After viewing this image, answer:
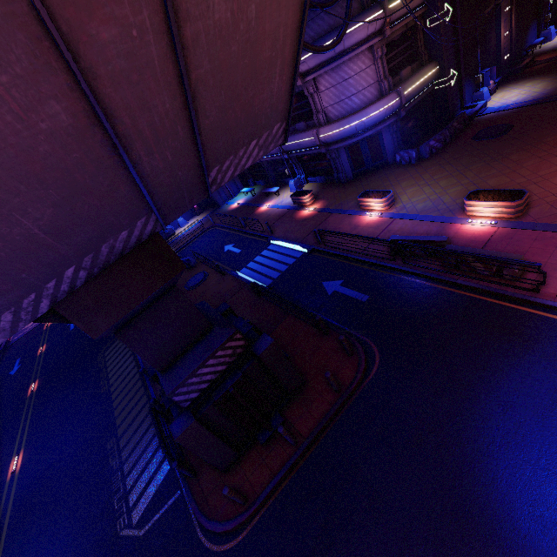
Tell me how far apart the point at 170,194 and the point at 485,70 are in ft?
93.2

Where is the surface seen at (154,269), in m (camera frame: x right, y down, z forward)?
(-3.09, -0.23, 6.94)

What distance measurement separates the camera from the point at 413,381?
903 centimetres

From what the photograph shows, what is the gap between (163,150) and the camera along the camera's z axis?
5180mm

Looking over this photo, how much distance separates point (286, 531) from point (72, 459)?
463 inches

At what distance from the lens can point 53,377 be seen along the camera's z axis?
20.6 meters

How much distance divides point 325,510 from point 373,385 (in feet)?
12.5

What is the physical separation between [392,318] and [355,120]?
47.1 feet

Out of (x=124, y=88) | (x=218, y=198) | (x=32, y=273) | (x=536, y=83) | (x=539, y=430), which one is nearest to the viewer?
(x=124, y=88)

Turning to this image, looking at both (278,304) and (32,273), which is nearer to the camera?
(32,273)

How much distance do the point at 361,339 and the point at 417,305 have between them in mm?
2611

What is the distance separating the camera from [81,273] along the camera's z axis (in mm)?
5895

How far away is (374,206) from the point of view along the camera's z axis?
686 inches

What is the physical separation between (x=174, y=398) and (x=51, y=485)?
1044 cm

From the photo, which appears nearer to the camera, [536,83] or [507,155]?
[507,155]

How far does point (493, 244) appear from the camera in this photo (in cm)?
1144

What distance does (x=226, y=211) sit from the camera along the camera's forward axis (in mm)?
31594

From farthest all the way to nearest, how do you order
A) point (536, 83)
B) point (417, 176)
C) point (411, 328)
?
point (536, 83), point (417, 176), point (411, 328)

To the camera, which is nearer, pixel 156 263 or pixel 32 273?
pixel 32 273

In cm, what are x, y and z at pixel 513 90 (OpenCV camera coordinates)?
(1835, -1468, 2170)

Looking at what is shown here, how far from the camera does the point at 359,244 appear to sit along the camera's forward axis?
1557cm

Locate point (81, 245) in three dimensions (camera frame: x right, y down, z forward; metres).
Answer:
(-3.79, -0.63, 5.36)

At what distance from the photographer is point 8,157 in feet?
11.5
